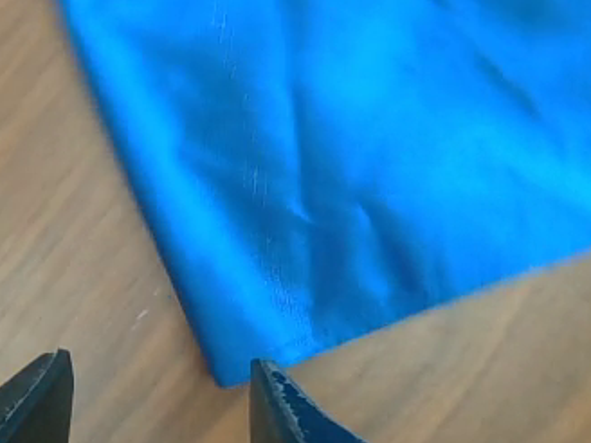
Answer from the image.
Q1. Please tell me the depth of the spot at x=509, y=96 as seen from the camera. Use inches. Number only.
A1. 10

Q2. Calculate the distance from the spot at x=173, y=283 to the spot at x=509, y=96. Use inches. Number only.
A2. 5

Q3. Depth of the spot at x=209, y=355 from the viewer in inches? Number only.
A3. 9

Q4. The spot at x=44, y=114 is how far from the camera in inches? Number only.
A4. 9

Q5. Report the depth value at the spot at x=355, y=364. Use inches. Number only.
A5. 10

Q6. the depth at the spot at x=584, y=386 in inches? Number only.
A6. 10

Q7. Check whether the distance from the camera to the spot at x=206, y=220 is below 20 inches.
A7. Yes

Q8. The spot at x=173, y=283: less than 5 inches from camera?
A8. No

